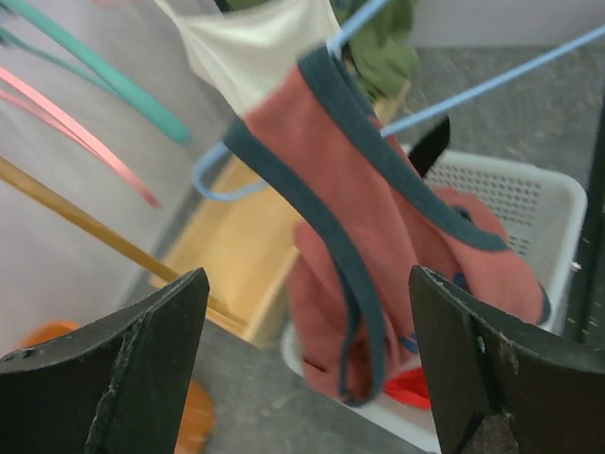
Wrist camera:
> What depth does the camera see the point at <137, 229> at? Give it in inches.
Approx. 31.3 in.
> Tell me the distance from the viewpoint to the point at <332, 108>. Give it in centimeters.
Approx. 19.7 cm.
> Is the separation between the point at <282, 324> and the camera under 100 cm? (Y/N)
Y.
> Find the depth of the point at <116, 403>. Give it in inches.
Approx. 3.3 in.
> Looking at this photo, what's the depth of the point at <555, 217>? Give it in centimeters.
Approx. 47.7 cm.
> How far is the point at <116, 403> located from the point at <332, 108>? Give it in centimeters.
Approx. 15.7 cm.
